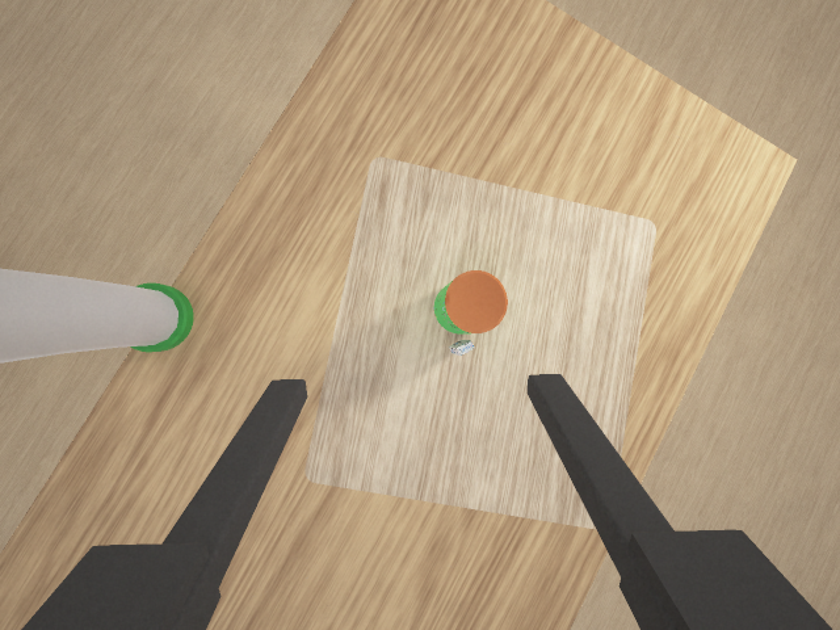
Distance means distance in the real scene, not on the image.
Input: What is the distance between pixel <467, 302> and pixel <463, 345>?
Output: 6.9 cm.
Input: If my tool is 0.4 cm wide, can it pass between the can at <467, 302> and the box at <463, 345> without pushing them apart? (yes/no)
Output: Yes.
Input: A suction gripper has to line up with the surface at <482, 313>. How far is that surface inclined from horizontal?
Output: 0°.
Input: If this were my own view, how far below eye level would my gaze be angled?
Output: 84°.
